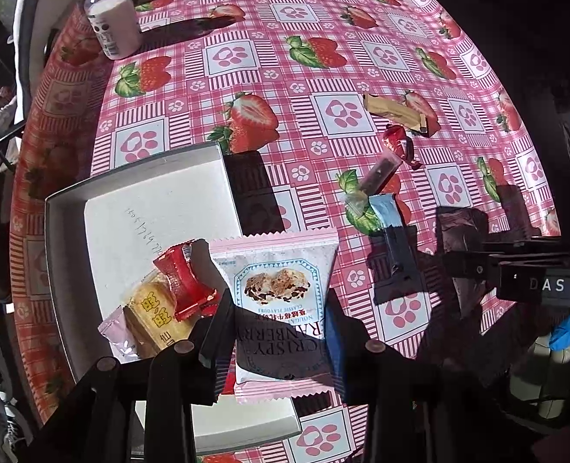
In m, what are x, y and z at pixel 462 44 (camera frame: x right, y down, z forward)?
(0.383, -0.397, 0.366)

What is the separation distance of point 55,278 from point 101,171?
134mm

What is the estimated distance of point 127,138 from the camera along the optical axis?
263 mm

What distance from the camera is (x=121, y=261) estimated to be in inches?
9.19

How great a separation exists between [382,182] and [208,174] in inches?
7.49

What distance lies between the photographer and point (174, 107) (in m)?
0.280

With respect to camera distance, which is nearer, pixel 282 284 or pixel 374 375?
pixel 374 375

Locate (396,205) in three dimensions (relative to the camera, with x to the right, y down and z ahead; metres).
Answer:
(0.130, -0.030, 0.291)

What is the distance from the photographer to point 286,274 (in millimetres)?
109

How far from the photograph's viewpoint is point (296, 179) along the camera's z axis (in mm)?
280

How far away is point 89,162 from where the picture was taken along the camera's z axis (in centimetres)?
25.1

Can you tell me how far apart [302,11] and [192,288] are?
47.6cm

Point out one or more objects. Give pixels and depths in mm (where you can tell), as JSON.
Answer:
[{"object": "red candy", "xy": [185, 281], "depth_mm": 214}, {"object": "yellow packet", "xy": [151, 315], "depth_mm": 215}, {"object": "pink Crispy Cranberry packet", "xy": [281, 281], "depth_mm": 108}, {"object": "white box", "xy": [133, 170], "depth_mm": 232}, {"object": "white bottle", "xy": [110, 17]}, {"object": "strawberry-patterned tablecloth", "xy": [285, 77], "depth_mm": 310}]

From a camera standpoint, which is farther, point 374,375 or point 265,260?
point 265,260

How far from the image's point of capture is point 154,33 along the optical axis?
1.009 feet

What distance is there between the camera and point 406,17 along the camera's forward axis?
1.315 feet

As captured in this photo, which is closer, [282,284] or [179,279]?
[282,284]

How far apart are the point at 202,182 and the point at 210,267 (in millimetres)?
87
